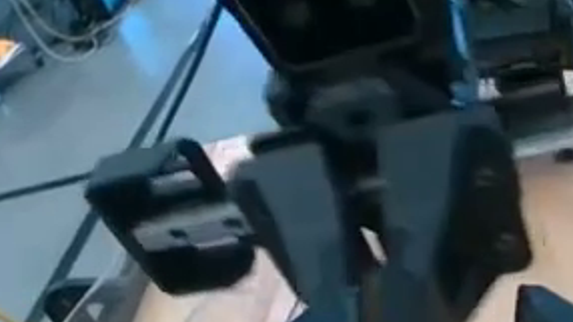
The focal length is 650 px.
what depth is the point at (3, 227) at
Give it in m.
2.80 m.
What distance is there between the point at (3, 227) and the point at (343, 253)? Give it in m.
2.89 m.
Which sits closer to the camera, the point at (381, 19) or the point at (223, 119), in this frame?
The point at (381, 19).
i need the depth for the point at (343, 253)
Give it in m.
0.16 m.
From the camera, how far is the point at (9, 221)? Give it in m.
2.81 m.
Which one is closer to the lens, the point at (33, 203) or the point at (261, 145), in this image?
The point at (261, 145).
